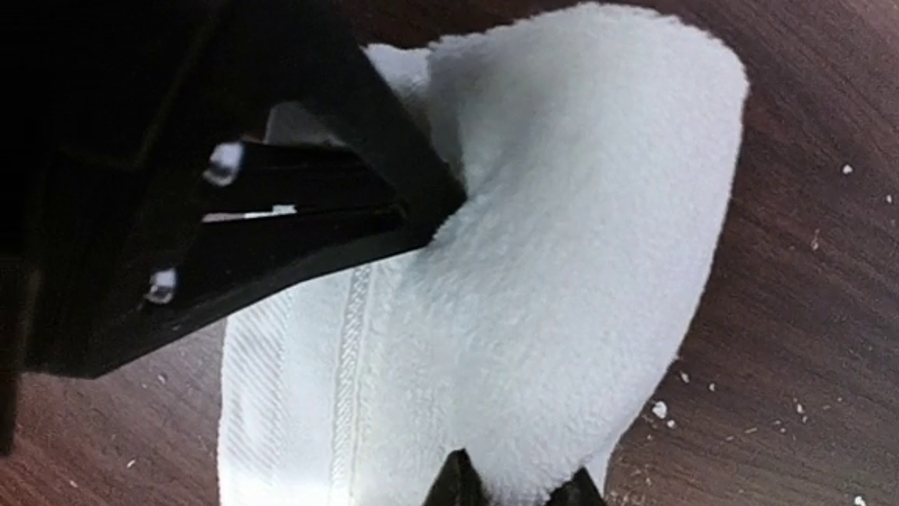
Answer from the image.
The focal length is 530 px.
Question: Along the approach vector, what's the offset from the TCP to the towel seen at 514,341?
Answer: 0.009 metres

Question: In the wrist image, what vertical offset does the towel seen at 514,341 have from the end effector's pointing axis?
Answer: 0.027 metres up

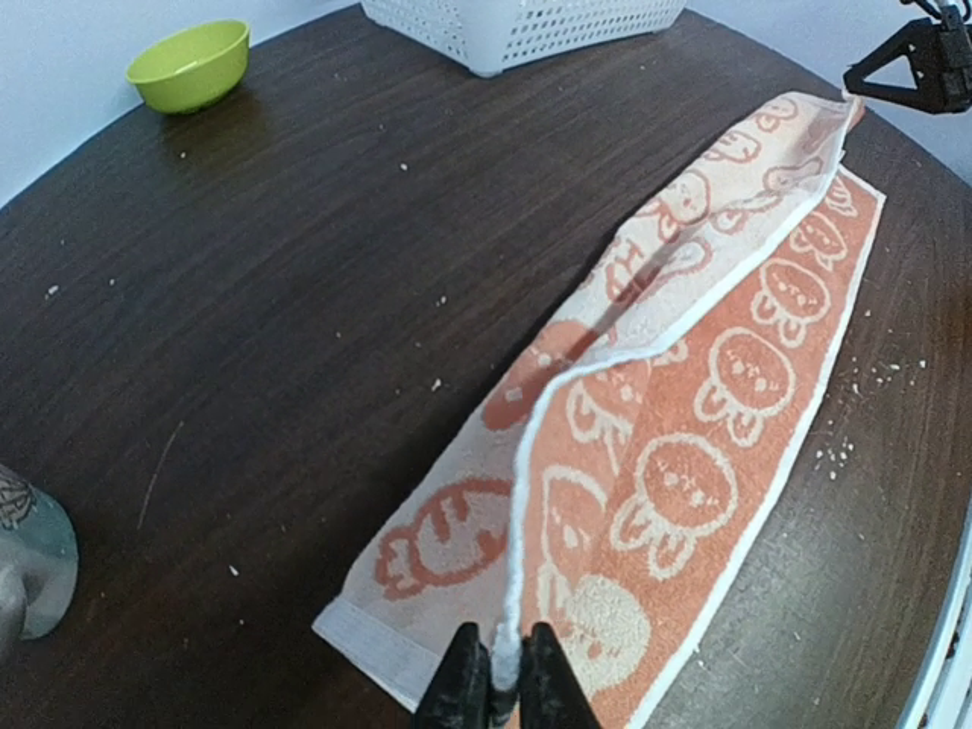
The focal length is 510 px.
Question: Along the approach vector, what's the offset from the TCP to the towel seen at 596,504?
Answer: 0.099 metres

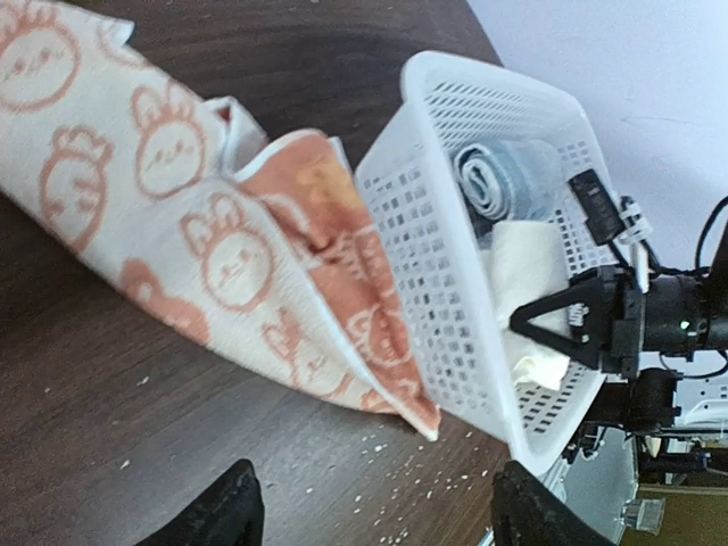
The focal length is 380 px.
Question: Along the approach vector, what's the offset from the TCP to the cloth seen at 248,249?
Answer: 0.128 metres

